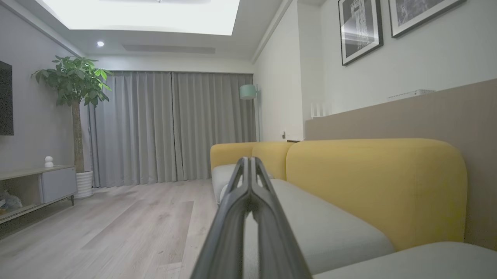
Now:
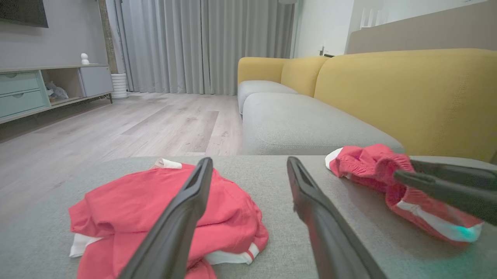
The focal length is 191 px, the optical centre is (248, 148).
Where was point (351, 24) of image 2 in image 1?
[304, 115]
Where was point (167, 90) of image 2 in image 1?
[137, 182]
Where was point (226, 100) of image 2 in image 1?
[201, 185]
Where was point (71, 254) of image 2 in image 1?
out of view
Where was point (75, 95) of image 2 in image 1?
[31, 203]
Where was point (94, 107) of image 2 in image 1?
[51, 213]
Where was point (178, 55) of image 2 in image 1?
[150, 147]
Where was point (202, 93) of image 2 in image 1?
[175, 180]
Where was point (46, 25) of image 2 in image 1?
[11, 133]
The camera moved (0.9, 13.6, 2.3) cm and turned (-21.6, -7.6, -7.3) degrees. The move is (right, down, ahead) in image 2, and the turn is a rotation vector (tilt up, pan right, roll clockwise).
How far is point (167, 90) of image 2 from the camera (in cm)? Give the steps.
Same point in image 1: (137, 182)
Lens distortion: small
Corrected for the turn = (137, 182) rotated by (21.6, 7.6, 7.3) degrees = (168, 97)
Parallax in y = 97 - 90 = 7 px, too small to triangulate
Depth by eye ~ 342.9 cm
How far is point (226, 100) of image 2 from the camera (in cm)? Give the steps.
Same point in image 1: (201, 185)
Lens distortion: small
Corrected for the turn = (201, 185) rotated by (21.6, 7.6, 7.3) degrees = (228, 108)
Parallax in y = 108 - 100 = 8 px, too small to triangulate
Depth by eye ~ 300.3 cm
